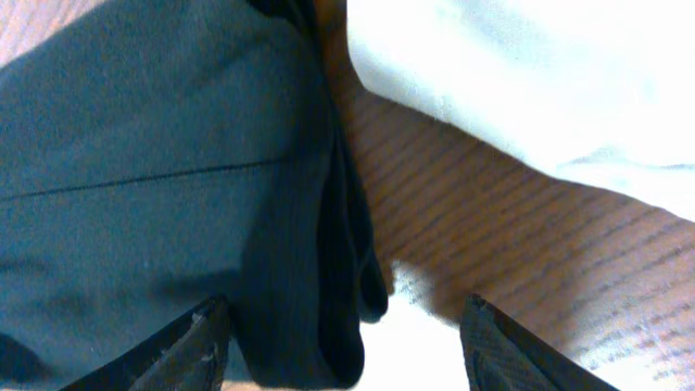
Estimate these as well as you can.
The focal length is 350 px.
(1) On a centred gripper, which side is a bumper pad against the white garment at column 558, row 76 least needed, left or right?
a: right
b: left
Solution: b
(2) To hold on to the white garment at column 558, row 76 for as long as possible while panning, which way should the camera go, left or right?
a: left
b: right
Solution: b
(3) Rotate the picture 90 degrees clockwise: which edge, top or bottom, is the dark cloth at column 181, row 197 now closer to?
a: bottom
b: top
Solution: b
